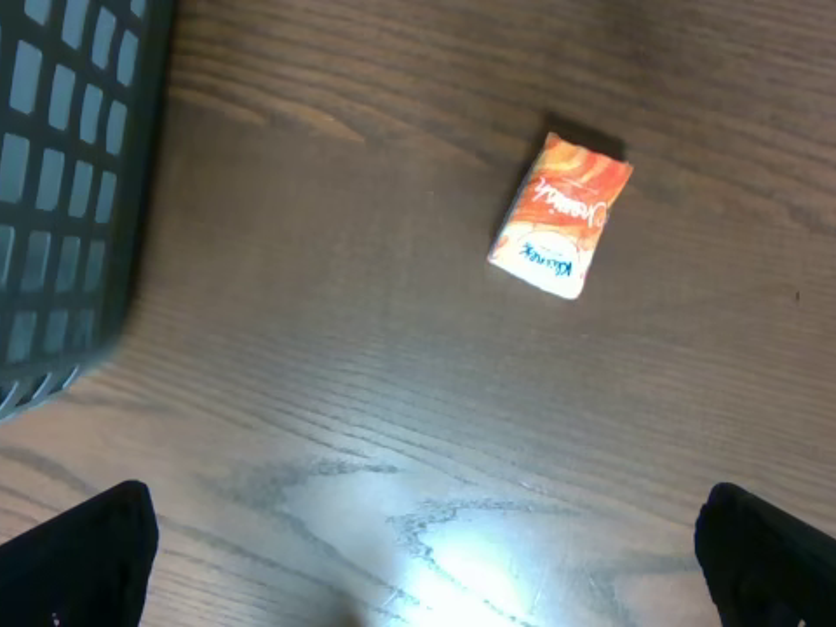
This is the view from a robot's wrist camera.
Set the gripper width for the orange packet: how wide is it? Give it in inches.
1.8 inches

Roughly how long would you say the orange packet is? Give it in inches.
2.8 inches

